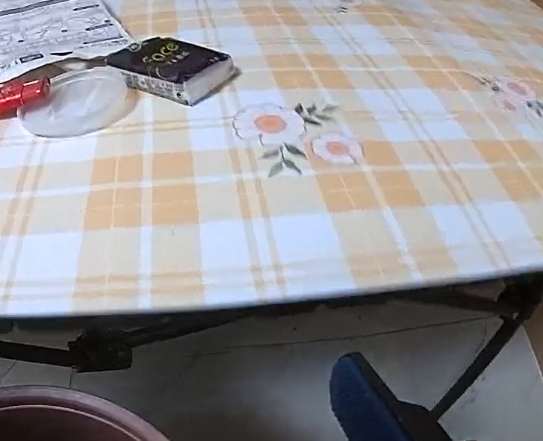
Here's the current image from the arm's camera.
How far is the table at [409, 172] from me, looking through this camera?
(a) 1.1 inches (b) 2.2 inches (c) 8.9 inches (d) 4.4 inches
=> (c)
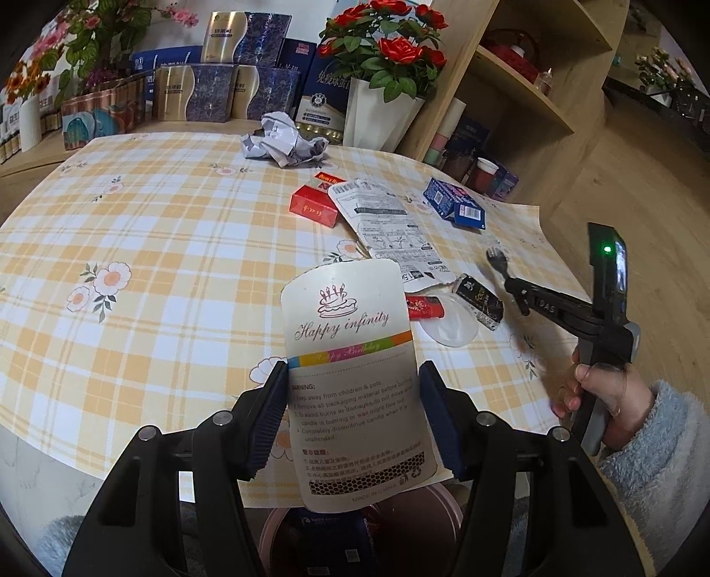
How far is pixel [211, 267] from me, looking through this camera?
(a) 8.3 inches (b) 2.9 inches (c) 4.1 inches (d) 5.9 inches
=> (a)
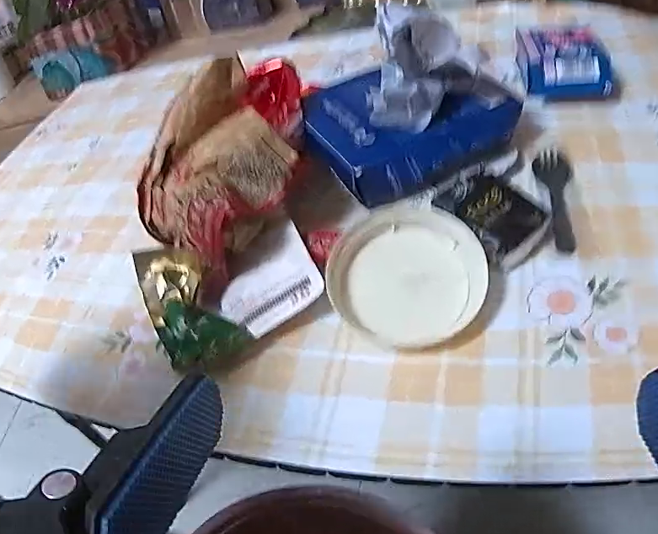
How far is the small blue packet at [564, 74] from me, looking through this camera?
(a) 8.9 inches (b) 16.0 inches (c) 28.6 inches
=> (b)
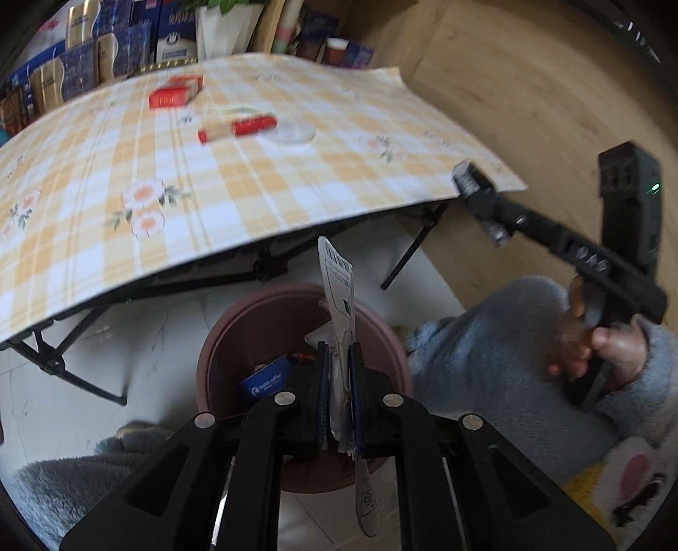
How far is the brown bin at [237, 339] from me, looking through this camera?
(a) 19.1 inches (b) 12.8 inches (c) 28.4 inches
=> (b)
